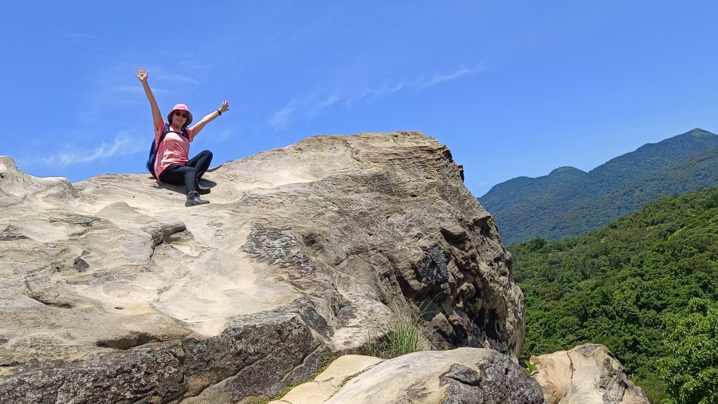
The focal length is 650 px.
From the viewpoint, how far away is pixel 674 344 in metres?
17.8

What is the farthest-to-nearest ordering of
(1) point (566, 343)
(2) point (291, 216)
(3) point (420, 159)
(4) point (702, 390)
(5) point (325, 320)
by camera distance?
(1) point (566, 343), (4) point (702, 390), (3) point (420, 159), (2) point (291, 216), (5) point (325, 320)

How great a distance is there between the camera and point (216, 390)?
4662mm

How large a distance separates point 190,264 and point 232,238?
71 cm

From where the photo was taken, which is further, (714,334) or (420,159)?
(714,334)

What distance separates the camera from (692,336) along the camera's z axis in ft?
55.9

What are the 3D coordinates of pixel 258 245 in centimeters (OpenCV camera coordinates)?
(-105, 45, 676)

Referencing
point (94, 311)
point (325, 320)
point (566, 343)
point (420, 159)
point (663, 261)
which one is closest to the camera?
point (94, 311)

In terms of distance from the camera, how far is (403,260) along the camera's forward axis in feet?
26.6

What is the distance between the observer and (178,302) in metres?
5.50

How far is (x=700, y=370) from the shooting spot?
53.2ft

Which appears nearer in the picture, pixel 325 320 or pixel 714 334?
pixel 325 320

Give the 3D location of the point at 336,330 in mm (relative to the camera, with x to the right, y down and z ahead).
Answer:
(-202, 1158, 5878)

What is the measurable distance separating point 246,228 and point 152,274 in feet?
4.71

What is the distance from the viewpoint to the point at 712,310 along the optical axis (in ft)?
58.6

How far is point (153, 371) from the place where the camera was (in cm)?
439

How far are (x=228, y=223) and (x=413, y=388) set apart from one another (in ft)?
13.1

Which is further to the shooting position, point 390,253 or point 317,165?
point 317,165

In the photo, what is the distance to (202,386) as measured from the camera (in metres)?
4.62

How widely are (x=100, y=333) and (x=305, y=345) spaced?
5.09 ft

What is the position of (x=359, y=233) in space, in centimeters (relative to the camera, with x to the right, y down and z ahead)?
(1, 39, 823)

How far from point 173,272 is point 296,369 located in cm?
176

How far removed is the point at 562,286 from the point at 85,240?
4448 centimetres
